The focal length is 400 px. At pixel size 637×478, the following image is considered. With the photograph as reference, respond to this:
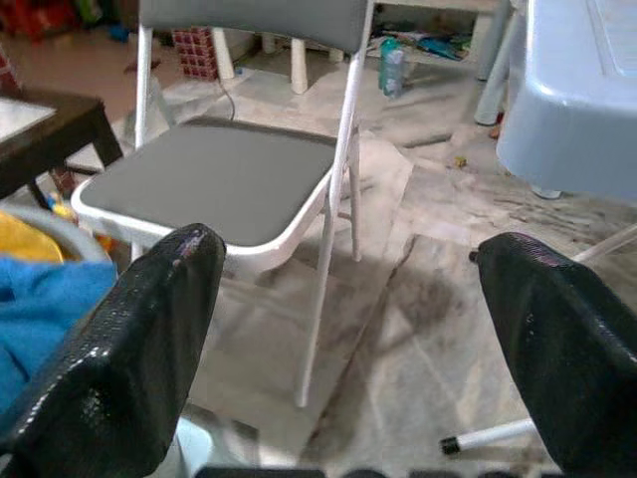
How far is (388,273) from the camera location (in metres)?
1.070

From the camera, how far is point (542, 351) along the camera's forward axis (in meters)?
0.076

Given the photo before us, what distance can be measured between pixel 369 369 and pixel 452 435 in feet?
0.670

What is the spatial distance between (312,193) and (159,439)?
1.956 ft

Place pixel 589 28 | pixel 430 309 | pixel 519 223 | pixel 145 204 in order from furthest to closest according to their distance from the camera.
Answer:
pixel 519 223
pixel 430 309
pixel 145 204
pixel 589 28

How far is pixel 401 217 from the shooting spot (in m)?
1.219

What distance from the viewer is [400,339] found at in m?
0.935

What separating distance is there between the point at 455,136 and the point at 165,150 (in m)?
1.114

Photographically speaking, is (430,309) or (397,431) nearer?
(397,431)

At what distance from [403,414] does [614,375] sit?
33.31 inches

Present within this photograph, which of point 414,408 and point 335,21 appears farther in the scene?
point 414,408

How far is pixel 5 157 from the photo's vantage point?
736mm

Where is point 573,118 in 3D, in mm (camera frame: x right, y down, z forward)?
(113, -52, 179)

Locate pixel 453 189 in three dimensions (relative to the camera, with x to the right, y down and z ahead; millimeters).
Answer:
(434, -145, 1300)

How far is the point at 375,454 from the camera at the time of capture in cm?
77.5

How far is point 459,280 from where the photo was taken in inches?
41.17

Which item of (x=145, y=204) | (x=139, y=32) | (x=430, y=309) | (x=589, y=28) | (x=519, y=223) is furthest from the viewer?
(x=519, y=223)

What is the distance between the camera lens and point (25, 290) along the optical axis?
26.6cm

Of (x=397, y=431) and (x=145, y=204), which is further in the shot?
(x=397, y=431)

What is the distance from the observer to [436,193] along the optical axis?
129.1 centimetres

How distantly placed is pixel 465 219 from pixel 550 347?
3.928 ft

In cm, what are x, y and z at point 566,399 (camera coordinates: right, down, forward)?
(4.4, 2.9, 7.1)

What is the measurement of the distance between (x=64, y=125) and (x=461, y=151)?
3.966ft
